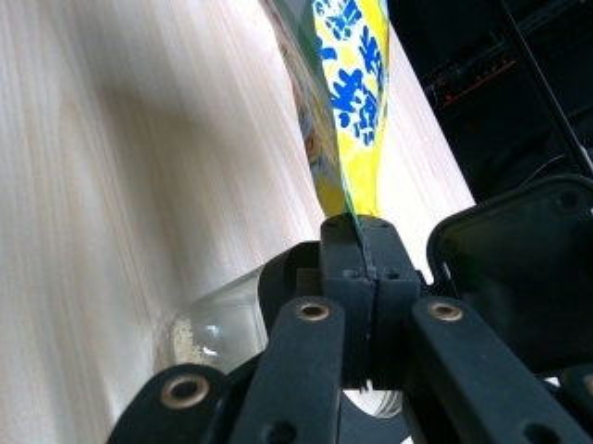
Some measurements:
- Work out how far the jar located at (x=214, y=333) is from the camera's viewpoint.
- approximately 19 cm
- Estimate how far from the lens pixel (x=128, y=382) is.
- approximately 16 cm
- Work out how far pixel (x=241, y=287) is from the camera's viewpoint.
- approximately 22 cm
- So how far away from us is pixel (x=204, y=269) in this picture?
- approximately 21 cm
- Estimate depth: pixel (x=110, y=180).
- approximately 19 cm
- How much distance separates the camera from pixel (x=443, y=117)?
- approximately 206 cm
- Figure out whether pixel (x=447, y=115) or pixel (x=443, y=37) is nearer the camera.
- pixel (x=443, y=37)
- Using depth, how far is the jar located at (x=214, y=333) from pixel (x=443, y=37)?
- approximately 168 cm
